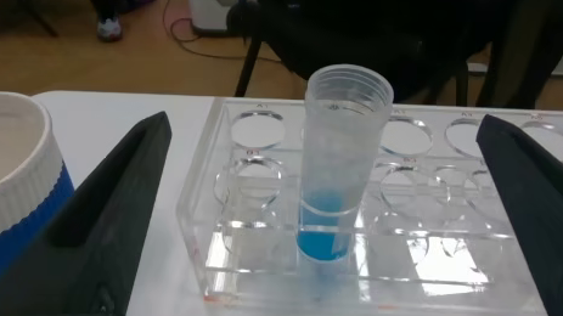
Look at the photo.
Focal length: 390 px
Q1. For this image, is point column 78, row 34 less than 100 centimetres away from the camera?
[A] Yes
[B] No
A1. [B] No

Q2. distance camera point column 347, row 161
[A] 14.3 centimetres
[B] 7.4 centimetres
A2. [A] 14.3 centimetres

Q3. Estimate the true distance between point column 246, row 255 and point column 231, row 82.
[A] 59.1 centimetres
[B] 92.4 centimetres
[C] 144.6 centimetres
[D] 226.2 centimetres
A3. [C] 144.6 centimetres

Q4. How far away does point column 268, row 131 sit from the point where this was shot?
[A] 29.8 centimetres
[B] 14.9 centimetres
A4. [A] 29.8 centimetres

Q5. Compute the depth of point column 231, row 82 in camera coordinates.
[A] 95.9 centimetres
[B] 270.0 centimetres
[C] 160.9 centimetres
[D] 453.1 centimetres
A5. [C] 160.9 centimetres

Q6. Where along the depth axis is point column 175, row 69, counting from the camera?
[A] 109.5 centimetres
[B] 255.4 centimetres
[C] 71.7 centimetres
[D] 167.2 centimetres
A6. [D] 167.2 centimetres

